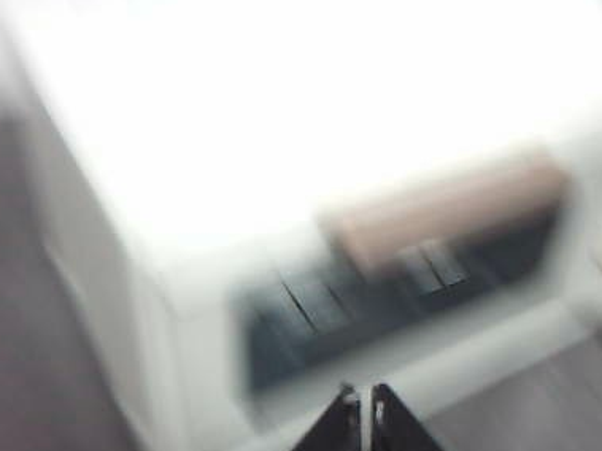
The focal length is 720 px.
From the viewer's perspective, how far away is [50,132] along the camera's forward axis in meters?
0.388

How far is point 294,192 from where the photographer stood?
31.2 cm

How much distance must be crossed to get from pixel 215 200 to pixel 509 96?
7.15 inches

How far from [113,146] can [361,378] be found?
0.195 meters

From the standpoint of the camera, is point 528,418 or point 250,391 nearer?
point 250,391

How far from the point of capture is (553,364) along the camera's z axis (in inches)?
20.17

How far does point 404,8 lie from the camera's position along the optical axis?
1.547ft

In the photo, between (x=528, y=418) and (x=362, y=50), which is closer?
(x=362, y=50)

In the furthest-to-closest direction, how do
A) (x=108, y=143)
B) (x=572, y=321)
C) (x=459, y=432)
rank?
1. (x=572, y=321)
2. (x=459, y=432)
3. (x=108, y=143)

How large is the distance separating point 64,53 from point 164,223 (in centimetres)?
14.9

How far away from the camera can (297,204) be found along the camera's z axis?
30.8 cm

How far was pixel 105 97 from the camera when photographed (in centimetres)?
35.9

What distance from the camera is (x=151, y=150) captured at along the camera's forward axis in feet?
1.077

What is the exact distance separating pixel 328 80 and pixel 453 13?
0.134 metres

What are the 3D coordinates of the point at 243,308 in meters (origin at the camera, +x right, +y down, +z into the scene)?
(-0.026, 0.038, 0.327)

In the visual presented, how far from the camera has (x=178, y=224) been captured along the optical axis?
0.293 metres

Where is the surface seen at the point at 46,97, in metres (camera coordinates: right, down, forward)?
(-0.123, -0.062, 0.367)

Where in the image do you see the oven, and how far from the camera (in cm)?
[356, 202], 32.0 cm
